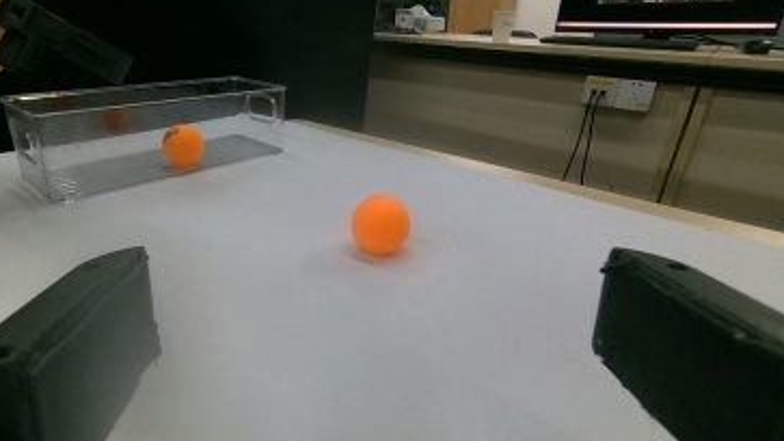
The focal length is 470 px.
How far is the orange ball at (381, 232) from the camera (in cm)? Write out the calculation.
True size ≈ 3.8 cm
Opposite edges: (381, 195), (381, 254)
Apparent size = 254 - 195 = 59 px
Distance from the camera = focal length * true size / apparent size = 470 * 3.8 / 59 = 30.3 cm
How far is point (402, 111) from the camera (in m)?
1.86
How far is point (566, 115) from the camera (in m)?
1.46
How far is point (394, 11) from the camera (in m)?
2.13
